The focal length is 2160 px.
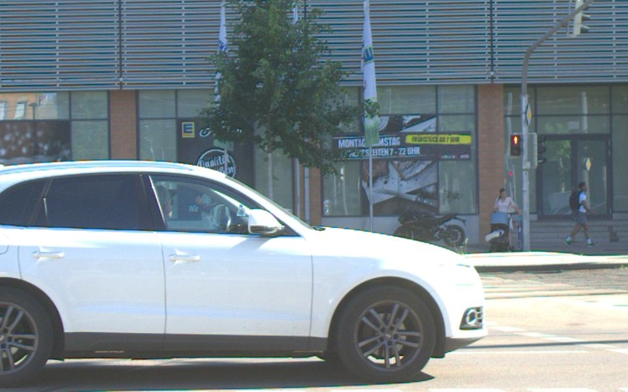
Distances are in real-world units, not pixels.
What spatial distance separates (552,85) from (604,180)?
324 centimetres

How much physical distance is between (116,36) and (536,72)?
479 inches

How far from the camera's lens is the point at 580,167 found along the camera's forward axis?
65.2 m

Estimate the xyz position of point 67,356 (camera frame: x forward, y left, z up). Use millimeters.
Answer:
(15468, 1778, -1148)

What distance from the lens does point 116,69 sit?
6260 centimetres

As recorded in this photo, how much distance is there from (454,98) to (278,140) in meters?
10.0

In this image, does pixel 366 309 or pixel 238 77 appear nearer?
pixel 366 309

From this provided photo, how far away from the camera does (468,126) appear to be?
63238 millimetres

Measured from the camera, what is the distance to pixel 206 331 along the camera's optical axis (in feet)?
51.0

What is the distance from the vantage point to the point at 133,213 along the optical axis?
16.7m

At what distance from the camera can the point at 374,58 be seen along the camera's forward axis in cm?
6247

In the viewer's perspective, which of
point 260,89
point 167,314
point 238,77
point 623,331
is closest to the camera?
point 167,314

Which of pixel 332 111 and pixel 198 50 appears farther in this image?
pixel 198 50

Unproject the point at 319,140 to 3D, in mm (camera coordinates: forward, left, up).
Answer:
(54853, -122, 1404)

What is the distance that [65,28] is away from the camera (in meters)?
62.5

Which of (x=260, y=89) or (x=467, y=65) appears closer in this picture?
(x=260, y=89)

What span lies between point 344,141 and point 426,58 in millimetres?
3374

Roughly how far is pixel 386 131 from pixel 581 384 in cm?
4467

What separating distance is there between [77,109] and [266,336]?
158 feet

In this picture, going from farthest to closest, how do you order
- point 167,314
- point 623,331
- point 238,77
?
1. point 238,77
2. point 623,331
3. point 167,314

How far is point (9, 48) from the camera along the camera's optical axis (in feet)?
205

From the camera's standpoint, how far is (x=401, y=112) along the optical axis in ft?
207

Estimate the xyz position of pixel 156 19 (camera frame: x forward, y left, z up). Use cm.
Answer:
(6257, 457, 509)
